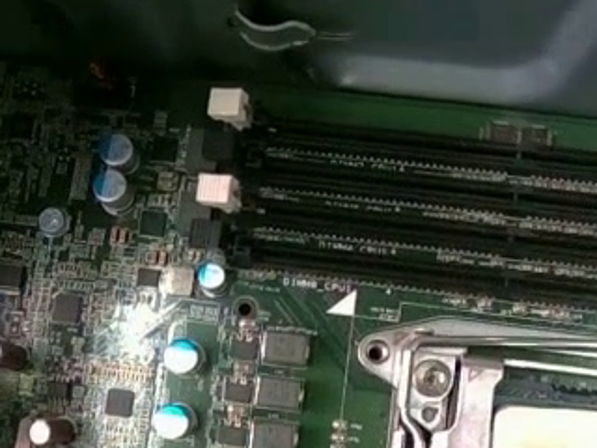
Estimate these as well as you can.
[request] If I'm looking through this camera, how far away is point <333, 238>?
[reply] 0.178 metres
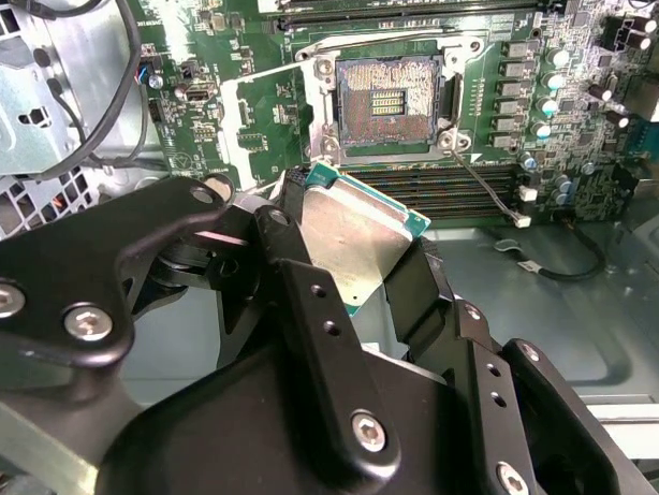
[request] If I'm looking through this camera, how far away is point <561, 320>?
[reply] 0.231 metres
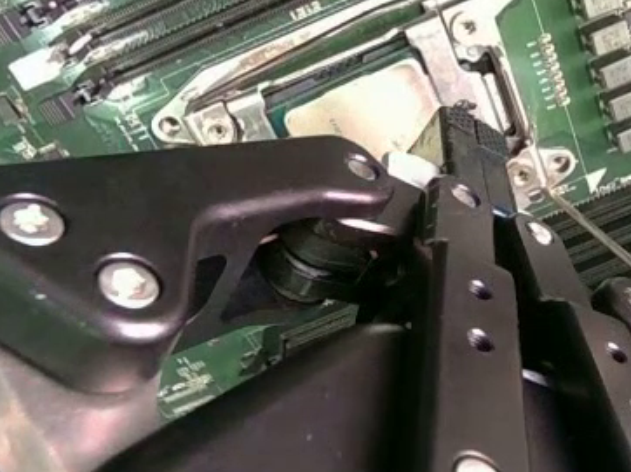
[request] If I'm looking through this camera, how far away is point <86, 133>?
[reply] 0.189 metres
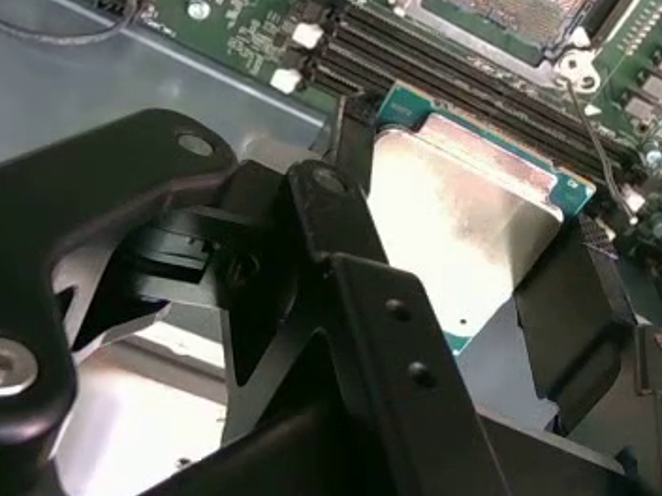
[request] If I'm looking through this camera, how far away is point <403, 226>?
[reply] 0.150 metres
